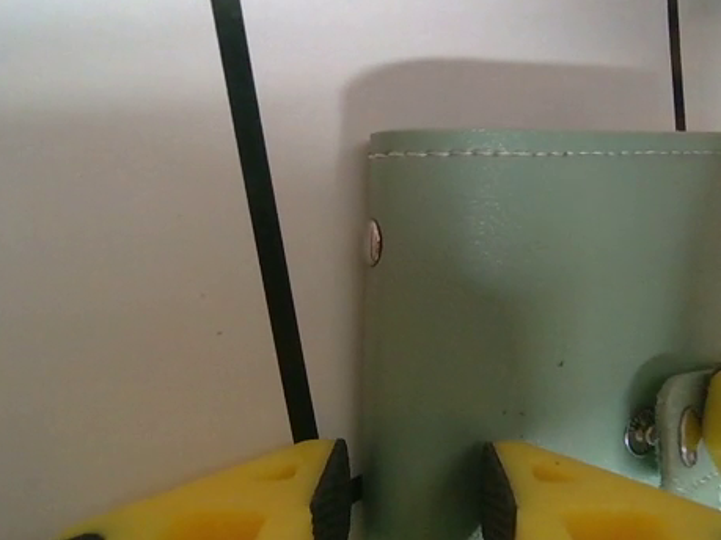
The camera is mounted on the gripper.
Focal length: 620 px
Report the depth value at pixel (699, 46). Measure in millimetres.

About 133 mm.

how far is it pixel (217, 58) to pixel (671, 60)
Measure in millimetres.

About 100 mm.

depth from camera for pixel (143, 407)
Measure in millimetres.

About 81 mm.

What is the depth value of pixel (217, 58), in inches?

About 3.2 in.

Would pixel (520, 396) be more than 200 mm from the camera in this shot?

No.

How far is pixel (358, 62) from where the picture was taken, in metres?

About 0.091 m.

